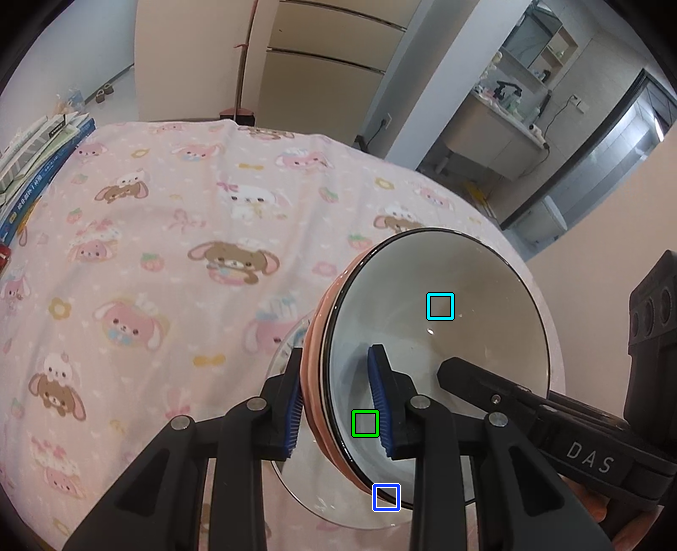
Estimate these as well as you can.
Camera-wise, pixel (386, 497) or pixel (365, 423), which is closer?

pixel (386, 497)

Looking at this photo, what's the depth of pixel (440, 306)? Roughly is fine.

14 centimetres

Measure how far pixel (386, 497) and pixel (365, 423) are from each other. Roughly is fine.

4 centimetres

